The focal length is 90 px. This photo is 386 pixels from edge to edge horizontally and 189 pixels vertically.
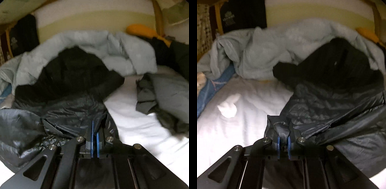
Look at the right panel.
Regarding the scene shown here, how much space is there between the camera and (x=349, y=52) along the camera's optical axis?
370mm

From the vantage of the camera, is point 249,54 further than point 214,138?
Yes

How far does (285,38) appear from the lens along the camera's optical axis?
1.553 ft

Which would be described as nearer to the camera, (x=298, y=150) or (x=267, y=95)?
(x=298, y=150)

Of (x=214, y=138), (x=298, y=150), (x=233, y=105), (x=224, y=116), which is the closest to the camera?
(x=298, y=150)

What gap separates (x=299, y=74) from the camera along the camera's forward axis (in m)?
0.319

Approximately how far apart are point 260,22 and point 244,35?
38.8 cm

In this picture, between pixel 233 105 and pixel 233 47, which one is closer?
pixel 233 105

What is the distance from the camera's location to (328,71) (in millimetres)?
392

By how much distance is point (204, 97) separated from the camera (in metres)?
0.291

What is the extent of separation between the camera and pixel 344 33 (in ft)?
1.536

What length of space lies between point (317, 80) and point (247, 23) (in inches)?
35.41

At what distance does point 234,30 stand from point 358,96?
1147 mm

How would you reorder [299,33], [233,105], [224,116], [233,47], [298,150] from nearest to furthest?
[298,150]
[224,116]
[233,105]
[233,47]
[299,33]

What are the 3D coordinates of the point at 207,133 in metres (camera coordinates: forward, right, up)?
(0.184, -0.268, -0.127)

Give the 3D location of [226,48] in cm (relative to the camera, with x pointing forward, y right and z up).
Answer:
(35.7, -33.6, 25.3)

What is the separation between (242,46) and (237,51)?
6.0cm

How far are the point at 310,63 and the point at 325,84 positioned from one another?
5.35 inches

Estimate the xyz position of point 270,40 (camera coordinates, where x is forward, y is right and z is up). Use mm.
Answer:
(487, -117, 329)

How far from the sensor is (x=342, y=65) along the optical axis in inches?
14.96

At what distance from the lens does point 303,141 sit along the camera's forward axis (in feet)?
0.252

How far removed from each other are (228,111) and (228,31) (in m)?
0.956

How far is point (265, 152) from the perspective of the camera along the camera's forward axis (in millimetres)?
64
